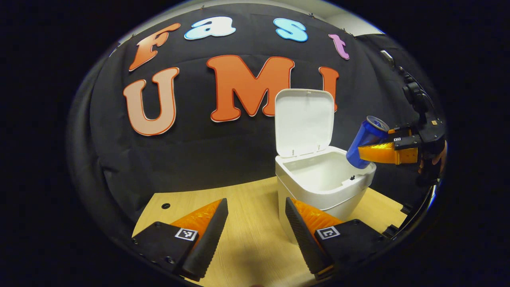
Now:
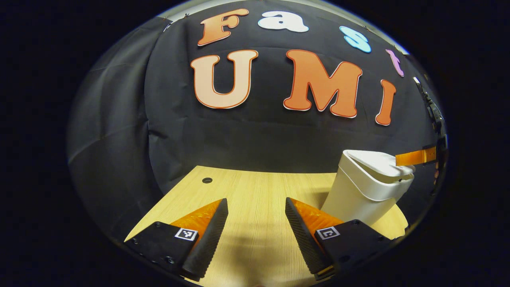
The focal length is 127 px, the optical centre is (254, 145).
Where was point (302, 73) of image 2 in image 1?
[224, 81]
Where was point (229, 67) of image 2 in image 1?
[155, 90]
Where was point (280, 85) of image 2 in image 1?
[205, 98]
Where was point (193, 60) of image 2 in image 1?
[124, 88]
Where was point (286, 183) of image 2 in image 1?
[240, 194]
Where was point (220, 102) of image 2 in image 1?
[153, 129]
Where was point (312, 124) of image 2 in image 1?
[248, 131]
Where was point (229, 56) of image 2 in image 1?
[153, 78]
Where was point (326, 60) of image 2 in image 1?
[251, 61]
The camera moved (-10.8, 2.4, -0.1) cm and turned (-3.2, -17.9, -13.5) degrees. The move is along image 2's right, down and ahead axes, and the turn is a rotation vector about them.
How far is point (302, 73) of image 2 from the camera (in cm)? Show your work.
In image 1: (224, 81)
Lens distortion: too large to triangulate
Estimated depth ≈ 44.3 cm
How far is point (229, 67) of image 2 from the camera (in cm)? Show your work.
In image 1: (155, 90)
Lens distortion: too large to triangulate
Estimated depth ≈ 47.0 cm
